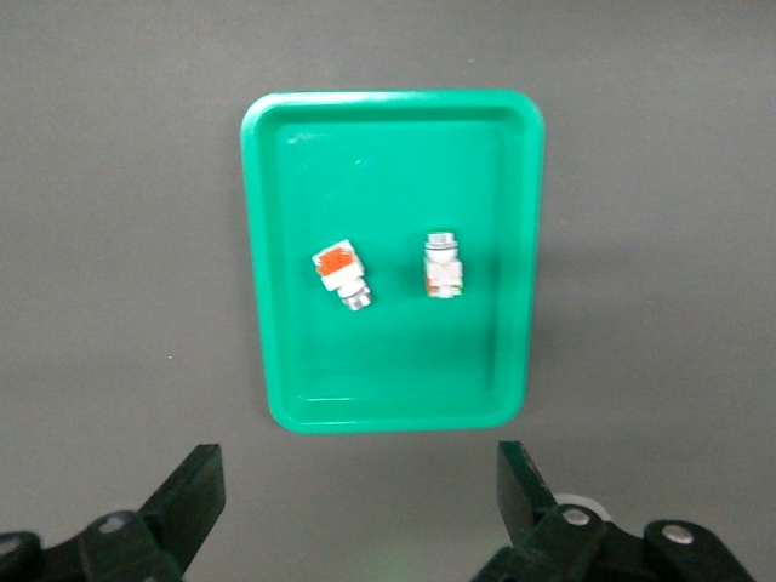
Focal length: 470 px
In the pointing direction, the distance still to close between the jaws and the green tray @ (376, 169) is 12 in.
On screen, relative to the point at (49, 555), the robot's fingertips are higher.
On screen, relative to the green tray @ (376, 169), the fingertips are lower.
